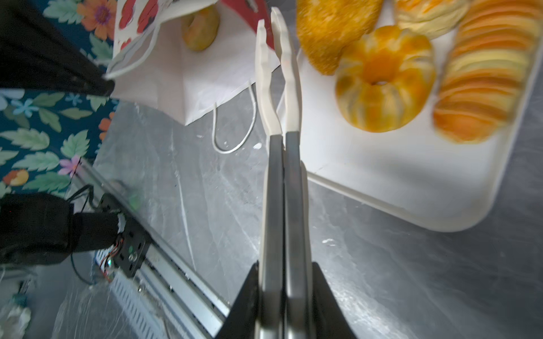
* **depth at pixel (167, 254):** 309 millimeters
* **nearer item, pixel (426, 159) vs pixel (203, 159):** pixel (426, 159)
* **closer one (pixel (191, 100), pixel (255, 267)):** pixel (255, 267)
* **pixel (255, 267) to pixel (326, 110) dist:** 191 millimeters
